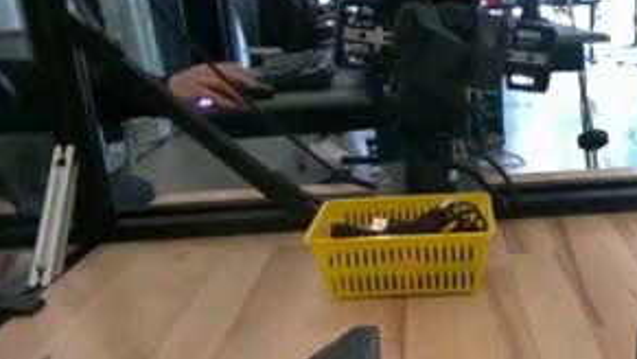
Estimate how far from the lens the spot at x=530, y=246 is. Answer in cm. 66.0 centimetres
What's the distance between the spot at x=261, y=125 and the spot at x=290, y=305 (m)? 0.676 metres
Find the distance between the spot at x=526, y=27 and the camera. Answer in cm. 58.3 centimetres
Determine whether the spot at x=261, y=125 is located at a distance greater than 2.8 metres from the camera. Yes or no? No
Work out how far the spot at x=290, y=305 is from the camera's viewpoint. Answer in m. 0.594 metres
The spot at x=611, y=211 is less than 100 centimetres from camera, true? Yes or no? Yes
